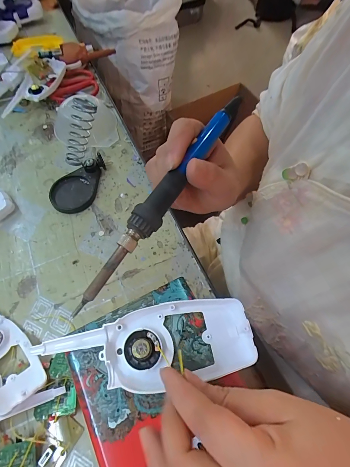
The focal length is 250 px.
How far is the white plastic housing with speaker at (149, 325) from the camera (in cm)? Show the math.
Opposite edges: (31, 352), (241, 303)
Actual size ~ 16.8 cm
Size in pixels = sqrt((241 - 31)**2 + (352 - 303)**2) = 216 px
Depth = focal length * actual size / size in pixels = 250 * 16.8 / 216 = 19.4 cm
